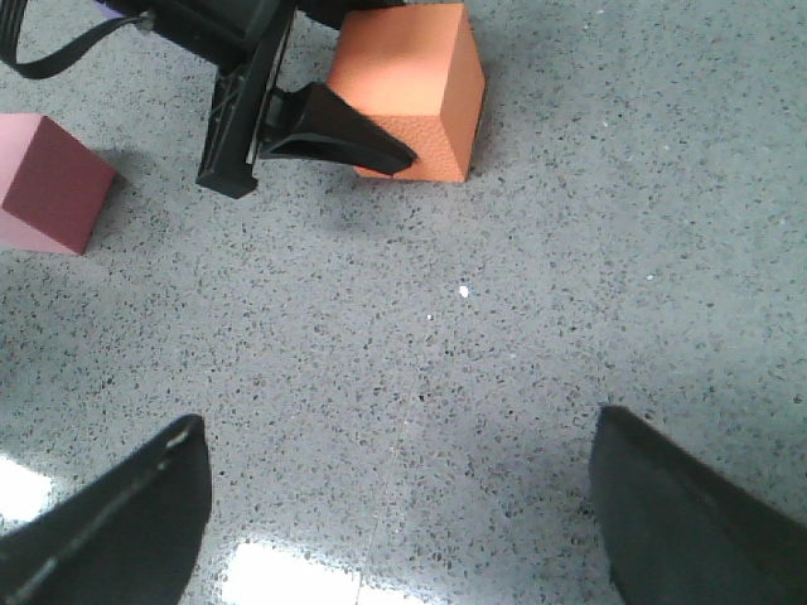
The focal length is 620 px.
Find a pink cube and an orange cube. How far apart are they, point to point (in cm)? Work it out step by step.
Pink cube: at (54, 182), depth ≈ 35.0 cm
Orange cube: at (407, 68), depth ≈ 28.4 cm
Offset in the image plane ≈ 20.0 cm
Depth offset = 35.0 − 28.4 = 6.6 cm
Total distance = √(offset in the image plane² + depth offset²) = √(20.0² + 6.6²) = 21.1 cm
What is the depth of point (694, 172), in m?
0.293
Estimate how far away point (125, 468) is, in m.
0.092
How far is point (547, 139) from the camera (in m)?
0.321
